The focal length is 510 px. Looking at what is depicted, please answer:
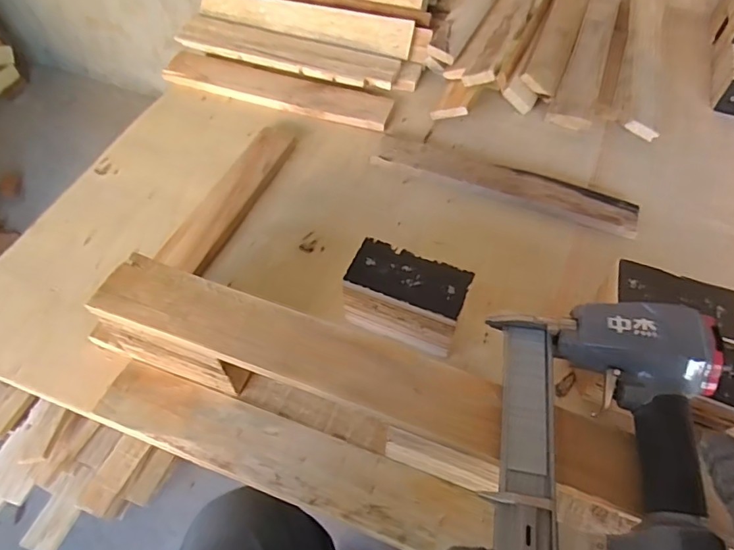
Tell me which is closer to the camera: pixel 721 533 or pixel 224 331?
pixel 721 533

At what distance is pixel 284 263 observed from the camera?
0.596 meters

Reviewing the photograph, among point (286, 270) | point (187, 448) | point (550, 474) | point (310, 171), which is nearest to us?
point (550, 474)

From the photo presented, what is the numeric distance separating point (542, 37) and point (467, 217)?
35.6 cm

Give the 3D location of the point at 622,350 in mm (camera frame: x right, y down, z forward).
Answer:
(193, 57, 372)

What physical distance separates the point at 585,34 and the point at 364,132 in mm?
403

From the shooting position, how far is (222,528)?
1.859 feet

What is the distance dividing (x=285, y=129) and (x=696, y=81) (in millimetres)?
646

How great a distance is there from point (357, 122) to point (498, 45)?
233mm

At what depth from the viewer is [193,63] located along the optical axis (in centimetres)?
79.7

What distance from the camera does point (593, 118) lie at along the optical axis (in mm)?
719

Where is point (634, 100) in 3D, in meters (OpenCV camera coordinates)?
(0.376, -0.245, 0.683)

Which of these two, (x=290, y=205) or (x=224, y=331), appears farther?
(x=290, y=205)

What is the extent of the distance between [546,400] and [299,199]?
0.399 meters

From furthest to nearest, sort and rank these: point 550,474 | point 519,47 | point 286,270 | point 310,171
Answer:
1. point 519,47
2. point 310,171
3. point 286,270
4. point 550,474

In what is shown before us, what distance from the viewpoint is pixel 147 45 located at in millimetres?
1583

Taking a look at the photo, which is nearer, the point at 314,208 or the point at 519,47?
the point at 314,208

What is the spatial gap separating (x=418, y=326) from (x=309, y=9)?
1.985 ft

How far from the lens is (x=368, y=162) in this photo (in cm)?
68.2

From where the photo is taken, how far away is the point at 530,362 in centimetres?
38.5

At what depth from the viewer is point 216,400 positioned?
48.2 cm

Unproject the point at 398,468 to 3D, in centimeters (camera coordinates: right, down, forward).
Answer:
(2.9, 17.3, 45.5)

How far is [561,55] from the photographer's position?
2.514ft
